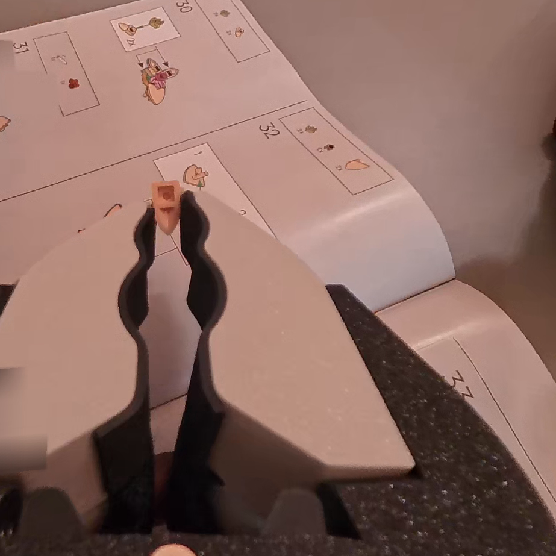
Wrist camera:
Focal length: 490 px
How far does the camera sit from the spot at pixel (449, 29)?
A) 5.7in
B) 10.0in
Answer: B
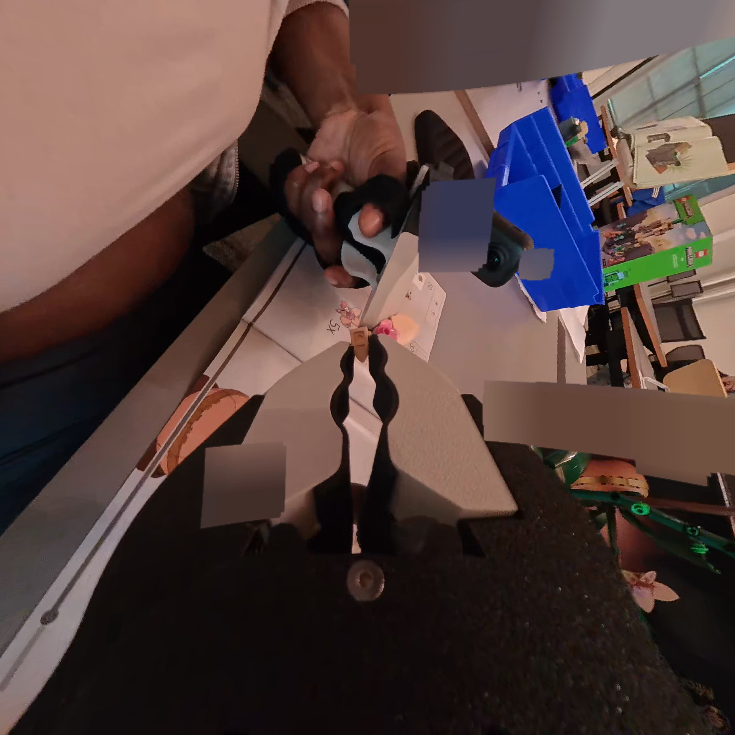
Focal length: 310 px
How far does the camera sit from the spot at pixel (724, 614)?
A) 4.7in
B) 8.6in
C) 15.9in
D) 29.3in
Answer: B
